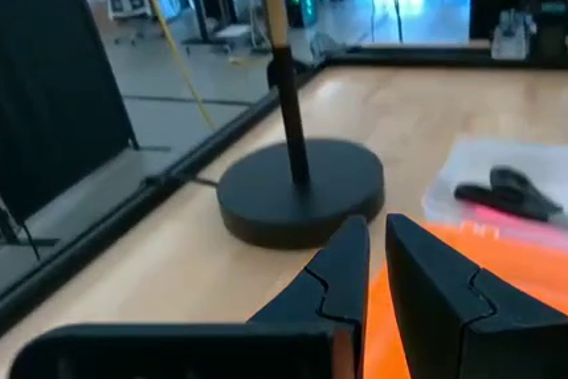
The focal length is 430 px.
If the hand keeps moving straight where it points, how far until the fingertips are level with the scissors in cm? Digits only.
21.7
In image terms, is the scissors left of the end effector?
no
